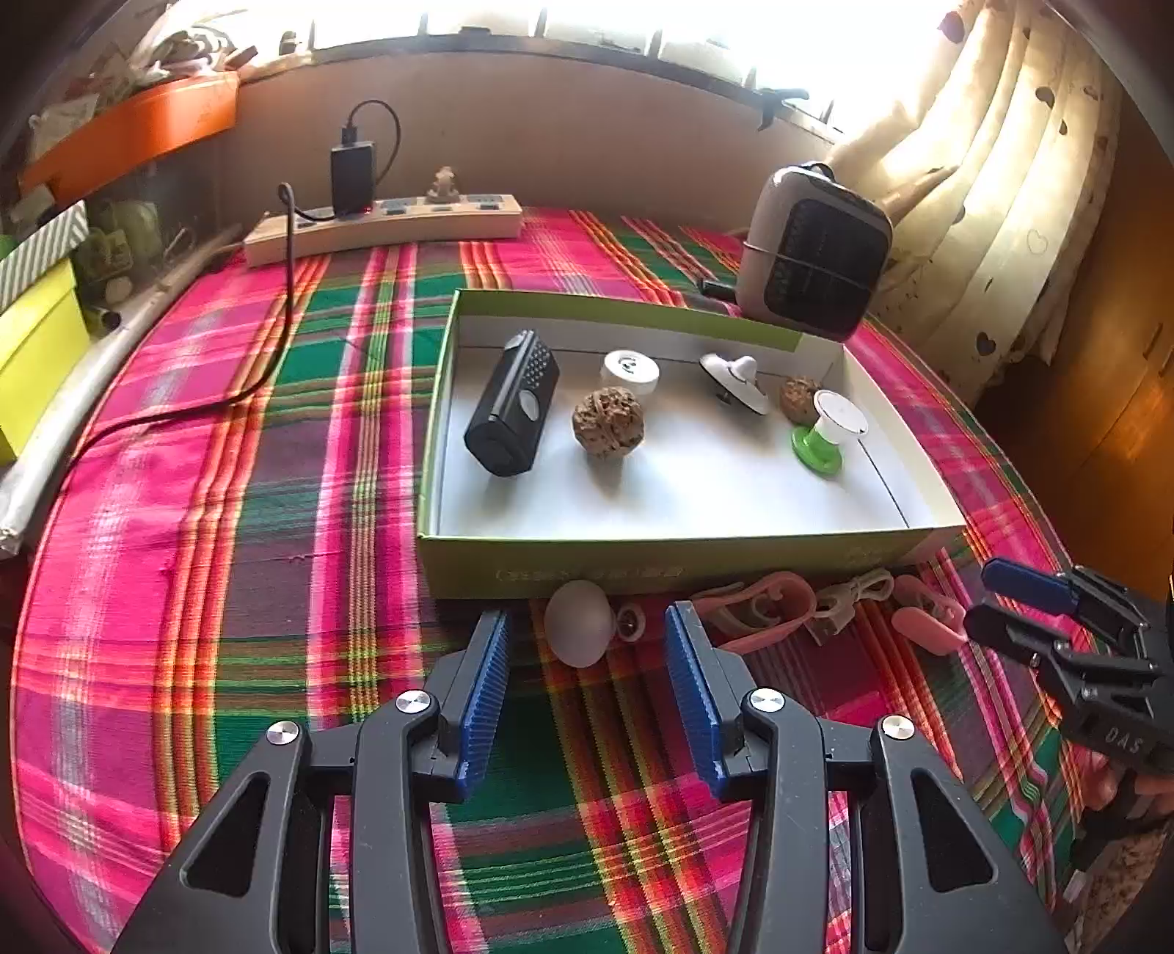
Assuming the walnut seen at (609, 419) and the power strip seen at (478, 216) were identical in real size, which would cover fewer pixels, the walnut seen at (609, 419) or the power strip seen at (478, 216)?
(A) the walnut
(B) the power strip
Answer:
(B) the power strip
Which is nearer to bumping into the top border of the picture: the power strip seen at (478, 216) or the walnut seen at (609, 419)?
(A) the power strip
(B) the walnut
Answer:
(A) the power strip
